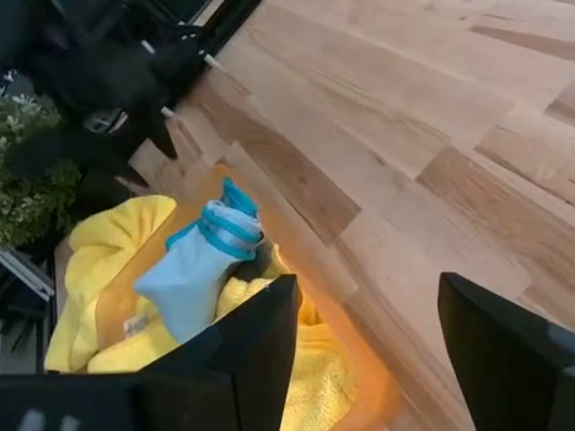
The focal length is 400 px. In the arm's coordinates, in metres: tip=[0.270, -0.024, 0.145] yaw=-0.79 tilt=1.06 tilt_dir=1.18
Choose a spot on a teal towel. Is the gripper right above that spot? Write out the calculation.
Teal towel: pixel (200, 265)
Spot straight below the gripper: (520, 386)
Offset right in the picture ≈ -0.173 m
Offset up in the picture ≈ 0.084 m
Picture right, in the arm's axes = (cos(yaw), sin(yaw)) = (cos(-0.79), sin(-0.79)) = (0.704, -0.710)
Picture up, in the arm's axes = (-sin(yaw), cos(yaw)) = (0.710, 0.704)
Move = offset right * picture right + offset up * picture up = -0.173 * (0.704, -0.710) + 0.084 * (0.710, 0.704) = (-0.062, 0.182) m
Goal = tip + move = (0.270, -0.024) + (-0.062, 0.182) = (0.208, 0.158) m
Length of the move = sqrt((-0.062)^2 + 0.182^2) = 0.192 m
Lined up (within 0.02 m)? 0.192 >= 0.02, so no
